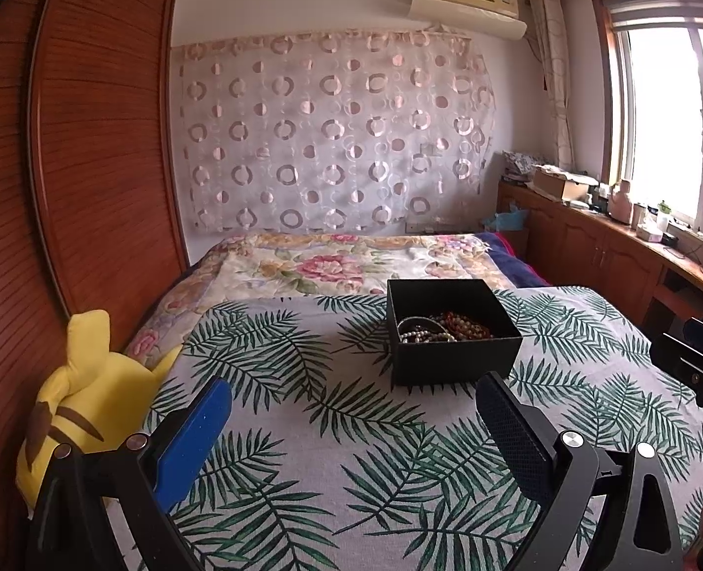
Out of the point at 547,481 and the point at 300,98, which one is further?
the point at 300,98

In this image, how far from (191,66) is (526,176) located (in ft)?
8.268

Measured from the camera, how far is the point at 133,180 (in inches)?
32.40

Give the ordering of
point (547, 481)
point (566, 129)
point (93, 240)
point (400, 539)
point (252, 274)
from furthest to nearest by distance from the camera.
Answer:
point (566, 129), point (252, 274), point (93, 240), point (400, 539), point (547, 481)

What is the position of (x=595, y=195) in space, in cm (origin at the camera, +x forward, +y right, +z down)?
(140.0, 152.7, -57.9)

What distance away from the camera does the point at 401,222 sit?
7.246 ft

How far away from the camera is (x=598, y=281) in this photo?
1190 millimetres

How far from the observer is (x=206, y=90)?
5.387 ft

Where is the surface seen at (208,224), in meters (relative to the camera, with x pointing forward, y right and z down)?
(2.089, -1.071, -0.459)

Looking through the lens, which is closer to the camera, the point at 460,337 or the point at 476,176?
the point at 460,337

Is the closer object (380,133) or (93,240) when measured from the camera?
(93,240)

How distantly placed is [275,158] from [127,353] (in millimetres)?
1657

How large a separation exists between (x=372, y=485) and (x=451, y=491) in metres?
0.062

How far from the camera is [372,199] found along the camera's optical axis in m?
2.123

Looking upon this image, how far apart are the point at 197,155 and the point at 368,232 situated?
139.8 cm

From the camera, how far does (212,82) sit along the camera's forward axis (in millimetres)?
1619

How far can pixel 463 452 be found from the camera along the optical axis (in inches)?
8.56

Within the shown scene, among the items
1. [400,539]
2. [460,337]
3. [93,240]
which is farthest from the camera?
[93,240]

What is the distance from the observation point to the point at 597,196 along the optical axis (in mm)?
1386

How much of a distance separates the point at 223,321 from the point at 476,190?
7.130 ft

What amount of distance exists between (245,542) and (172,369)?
0.735 ft

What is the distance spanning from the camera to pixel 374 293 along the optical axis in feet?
3.372

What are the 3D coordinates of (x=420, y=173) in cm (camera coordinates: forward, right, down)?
(204.8, 49.3, -80.3)
